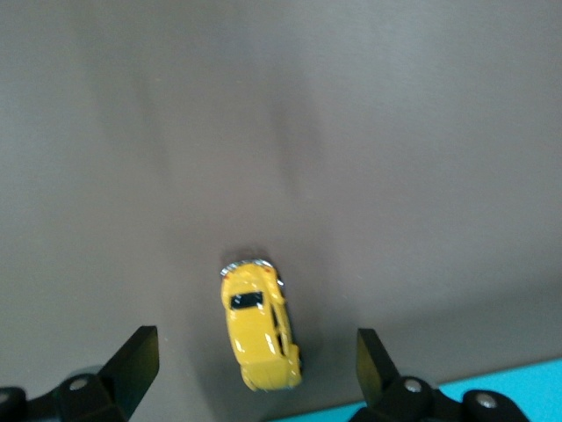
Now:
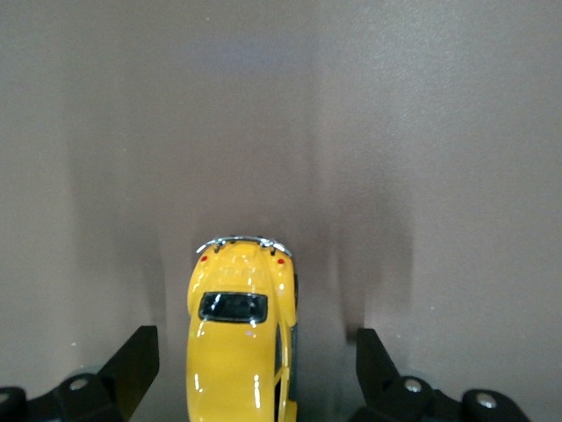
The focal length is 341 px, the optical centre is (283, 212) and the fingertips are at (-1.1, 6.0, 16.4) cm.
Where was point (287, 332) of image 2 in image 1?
[279, 307]
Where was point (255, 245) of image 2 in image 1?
[252, 264]
